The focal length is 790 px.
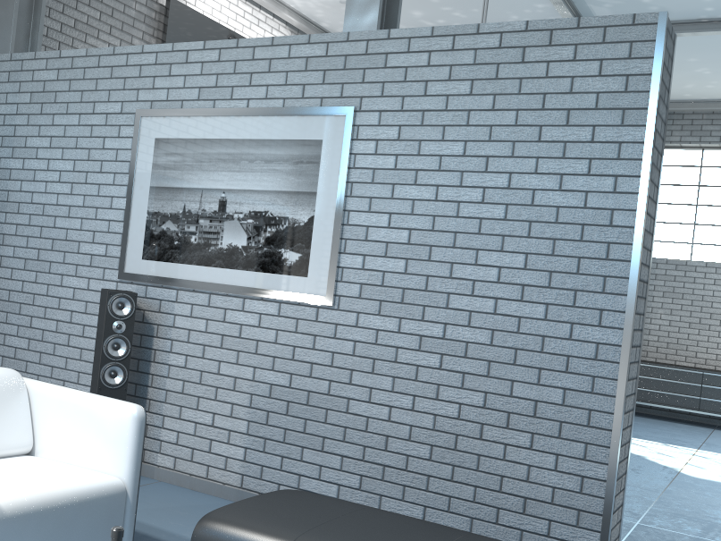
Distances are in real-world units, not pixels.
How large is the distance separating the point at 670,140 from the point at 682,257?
152 centimetres

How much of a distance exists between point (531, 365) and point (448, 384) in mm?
406

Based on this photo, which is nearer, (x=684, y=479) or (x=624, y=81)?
(x=624, y=81)

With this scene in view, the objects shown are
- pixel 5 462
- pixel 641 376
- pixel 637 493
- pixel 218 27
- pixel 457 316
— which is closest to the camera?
pixel 5 462

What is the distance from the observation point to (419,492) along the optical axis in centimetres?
371

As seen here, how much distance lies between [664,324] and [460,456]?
7.34m

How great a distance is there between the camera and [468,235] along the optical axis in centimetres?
369

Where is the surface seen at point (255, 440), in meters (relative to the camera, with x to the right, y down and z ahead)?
(-0.55, 0.90, 4.18)

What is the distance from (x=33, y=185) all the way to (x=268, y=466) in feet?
8.13

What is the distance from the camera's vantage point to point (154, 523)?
3.71 m

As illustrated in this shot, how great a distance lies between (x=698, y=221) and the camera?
33.4 ft

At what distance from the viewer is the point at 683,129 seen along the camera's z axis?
400 inches

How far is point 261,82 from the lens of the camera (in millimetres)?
4331

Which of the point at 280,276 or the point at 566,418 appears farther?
the point at 280,276

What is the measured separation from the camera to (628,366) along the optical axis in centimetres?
331

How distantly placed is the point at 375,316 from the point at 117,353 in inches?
58.3

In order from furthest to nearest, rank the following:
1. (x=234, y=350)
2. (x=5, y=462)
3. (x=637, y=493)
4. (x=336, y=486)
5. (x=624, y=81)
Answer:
1. (x=637, y=493)
2. (x=234, y=350)
3. (x=336, y=486)
4. (x=624, y=81)
5. (x=5, y=462)

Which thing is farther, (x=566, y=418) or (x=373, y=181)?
(x=373, y=181)

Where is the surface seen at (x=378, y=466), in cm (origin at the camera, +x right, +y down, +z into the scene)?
(9, 95, 382)

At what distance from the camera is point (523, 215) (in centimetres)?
356

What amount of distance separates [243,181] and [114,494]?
6.27ft

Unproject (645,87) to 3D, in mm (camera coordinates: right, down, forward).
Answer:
(1205, -774, 3352)

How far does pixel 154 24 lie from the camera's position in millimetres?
6930
